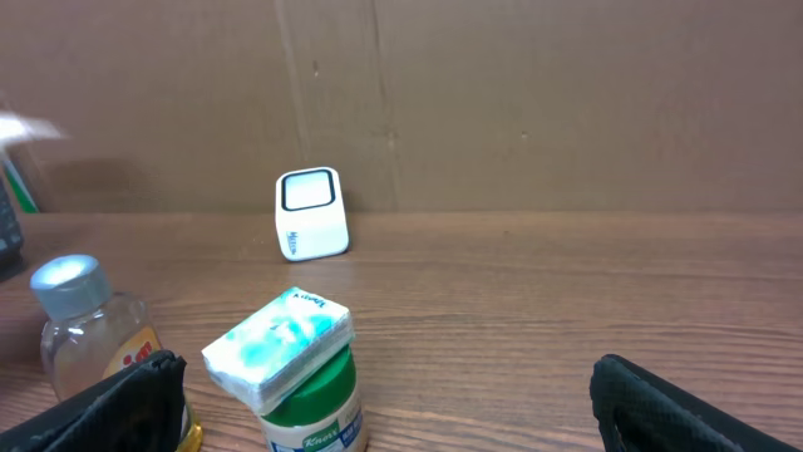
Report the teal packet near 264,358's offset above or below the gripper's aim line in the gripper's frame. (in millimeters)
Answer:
The gripper's vertical error to the teal packet near 264,358, expressed in its own frame, is 84mm down.
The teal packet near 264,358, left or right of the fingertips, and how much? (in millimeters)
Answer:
Roughly 72mm to the left for the teal packet near 264,358.
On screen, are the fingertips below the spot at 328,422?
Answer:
No.
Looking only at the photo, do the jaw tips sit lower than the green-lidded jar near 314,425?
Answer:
No.
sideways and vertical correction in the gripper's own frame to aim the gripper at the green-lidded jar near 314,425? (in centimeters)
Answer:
To center the green-lidded jar near 314,425 on the tool axis, the gripper moves 4.9cm to the left and 13.1cm down.
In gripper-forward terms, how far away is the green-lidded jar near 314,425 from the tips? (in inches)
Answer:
That'd be 3.6in.
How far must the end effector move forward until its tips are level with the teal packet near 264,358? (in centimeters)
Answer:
The teal packet near 264,358 is 9.5cm ahead.
